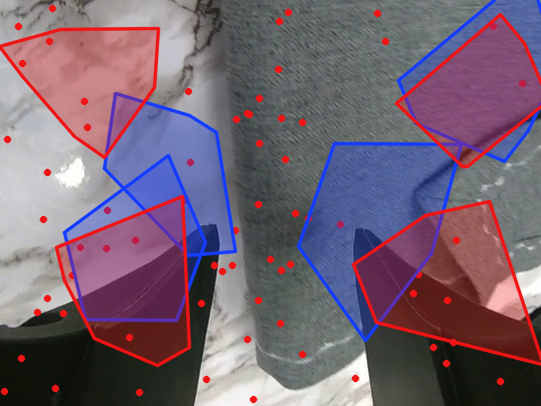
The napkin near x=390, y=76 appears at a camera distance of 15.1 cm.
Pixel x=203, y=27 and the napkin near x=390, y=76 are 6.6 cm apart.
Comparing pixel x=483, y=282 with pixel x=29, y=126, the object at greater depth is pixel x=483, y=282.
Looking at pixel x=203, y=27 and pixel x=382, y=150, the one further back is pixel x=382, y=150.
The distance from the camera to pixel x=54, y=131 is 13.3 cm.
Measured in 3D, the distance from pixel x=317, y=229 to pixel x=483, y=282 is 11.1 cm.
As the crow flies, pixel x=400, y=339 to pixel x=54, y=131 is 11.2 cm.
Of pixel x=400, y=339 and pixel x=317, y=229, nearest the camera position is pixel x=400, y=339.
